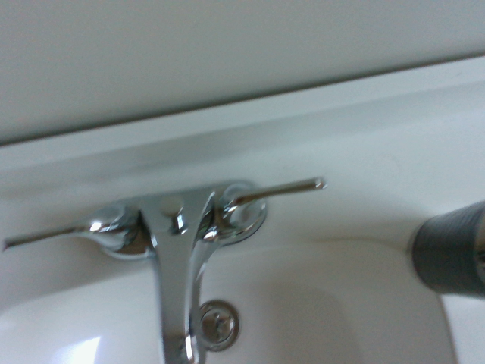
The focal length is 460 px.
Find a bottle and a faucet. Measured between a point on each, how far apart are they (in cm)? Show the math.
Bottle: pixel (452, 249), depth ≈ 29.2 cm
Faucet: pixel (178, 243), depth ≈ 34.3 cm
Difference across the image ≈ 18.0 cm
Depth difference = 34.3 - 29.2 = 5.1 cm
Total distance = √(difference across the image² + depth difference²) = √(18.0² + 5.1²) = 18.7 cm
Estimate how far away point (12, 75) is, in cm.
30.3
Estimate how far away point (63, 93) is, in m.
0.325
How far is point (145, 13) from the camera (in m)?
0.255
